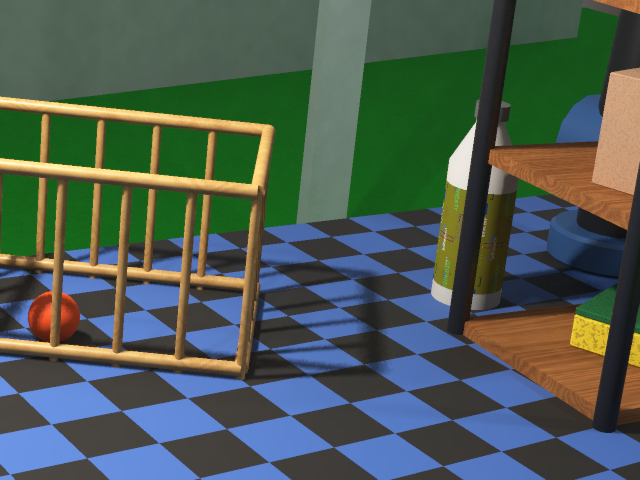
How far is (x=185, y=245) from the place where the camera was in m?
1.054

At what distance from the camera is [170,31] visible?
4.680 metres

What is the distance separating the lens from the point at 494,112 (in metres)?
1.161

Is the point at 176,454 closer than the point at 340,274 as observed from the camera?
Yes

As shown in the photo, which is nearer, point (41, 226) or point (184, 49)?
point (41, 226)

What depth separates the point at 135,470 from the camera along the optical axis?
0.936m

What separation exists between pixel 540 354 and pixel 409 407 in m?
0.150

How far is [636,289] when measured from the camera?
1.031 m

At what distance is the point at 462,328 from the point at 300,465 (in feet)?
0.974

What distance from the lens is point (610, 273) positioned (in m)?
1.401

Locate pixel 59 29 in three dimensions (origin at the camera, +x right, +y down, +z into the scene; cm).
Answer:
(-78.6, -63.5, 434.3)

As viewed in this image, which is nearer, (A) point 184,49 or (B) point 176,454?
(B) point 176,454

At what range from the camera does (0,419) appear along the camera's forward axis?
38.76 inches

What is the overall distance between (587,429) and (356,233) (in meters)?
0.445

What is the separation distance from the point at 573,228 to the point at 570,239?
0.070 feet

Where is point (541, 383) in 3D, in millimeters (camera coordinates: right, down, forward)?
(175, 113, 1135)

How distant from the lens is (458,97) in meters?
5.055
